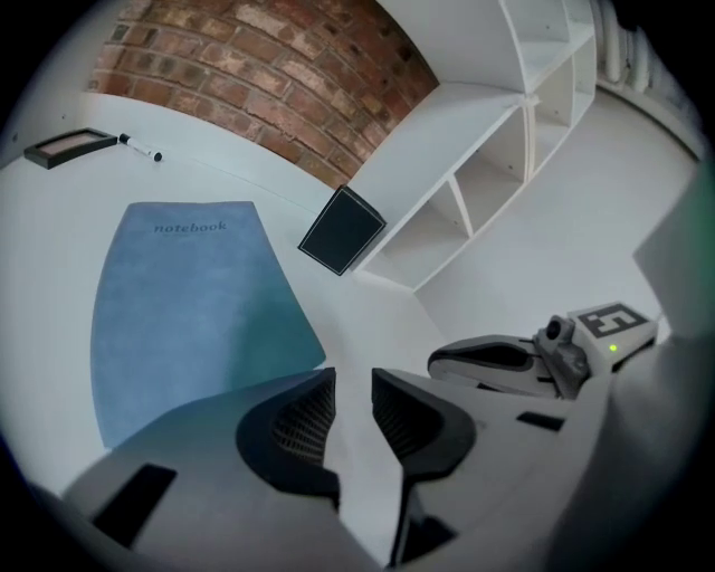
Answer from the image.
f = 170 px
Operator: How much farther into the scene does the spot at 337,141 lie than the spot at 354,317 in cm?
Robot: 13.0 centimetres.
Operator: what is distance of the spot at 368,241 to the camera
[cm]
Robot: 25.9 centimetres.
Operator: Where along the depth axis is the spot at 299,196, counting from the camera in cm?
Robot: 38.5 centimetres.
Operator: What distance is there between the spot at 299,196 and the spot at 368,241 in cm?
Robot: 25.9 centimetres.
